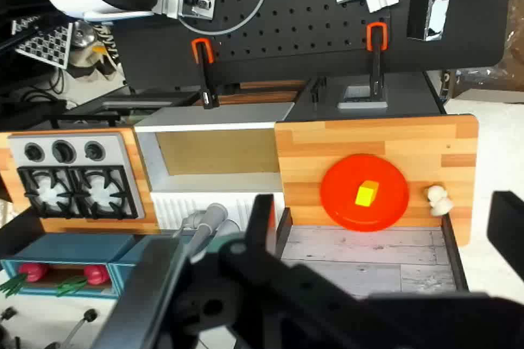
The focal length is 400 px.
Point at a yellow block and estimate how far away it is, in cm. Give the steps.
Position in the image: (367, 192)
Edge pixels: (363, 206), (370, 180)
Size in pixels = √((370 - 363)² + (206 - 180)²) = 27 px
Real size ≈ 5.6 cm
Distance = focal length × real size / size in pixels = 400 × 5.6 / 27 = 83.0 cm
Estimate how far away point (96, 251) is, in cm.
97.2
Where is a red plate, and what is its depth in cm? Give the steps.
Position in the image: (341, 192)
Edge pixels: (319, 192), (409, 192)
Size in pixels = 409 - 319 = 90 px
Real size ≈ 18.8 cm
Distance = focal length × real size / size in pixels = 400 × 18.8 / 90 = 83.6 cm
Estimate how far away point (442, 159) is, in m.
0.787
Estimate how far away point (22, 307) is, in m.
2.415
